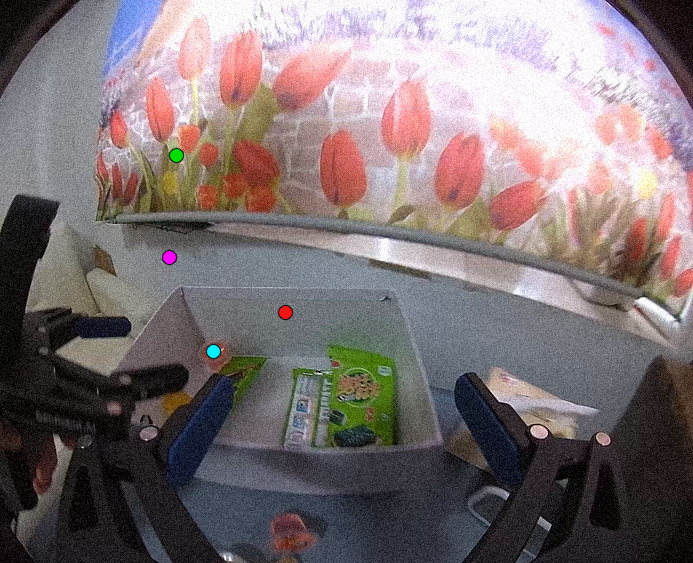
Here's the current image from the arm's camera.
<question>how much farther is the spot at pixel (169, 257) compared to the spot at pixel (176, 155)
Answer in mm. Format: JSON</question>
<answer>{"answer_mm": 209}</answer>
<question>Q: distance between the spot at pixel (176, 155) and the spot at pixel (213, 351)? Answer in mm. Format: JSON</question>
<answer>{"answer_mm": 344}</answer>
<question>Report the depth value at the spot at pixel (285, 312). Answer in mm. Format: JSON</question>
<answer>{"answer_mm": 333}</answer>
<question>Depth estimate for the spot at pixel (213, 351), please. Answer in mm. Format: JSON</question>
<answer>{"answer_mm": 335}</answer>
